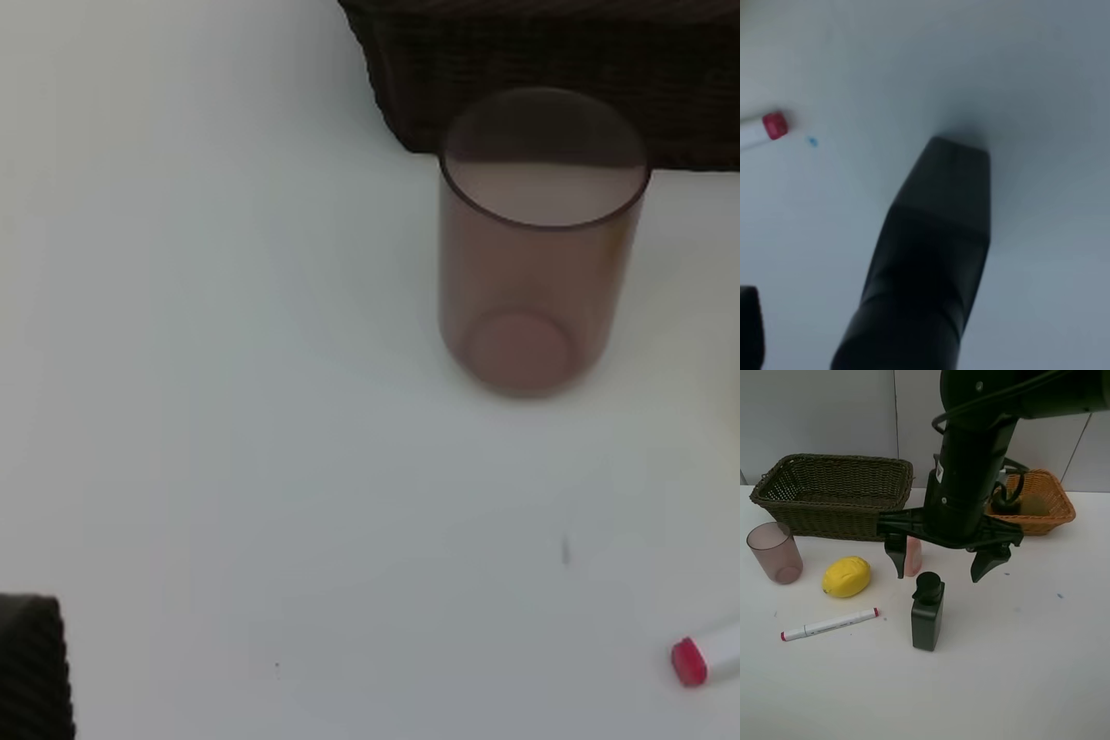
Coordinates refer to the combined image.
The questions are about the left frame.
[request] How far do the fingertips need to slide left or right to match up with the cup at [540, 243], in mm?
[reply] Right by 33 mm.
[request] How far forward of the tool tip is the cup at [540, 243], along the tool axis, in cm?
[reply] Roughly 25.9 cm.
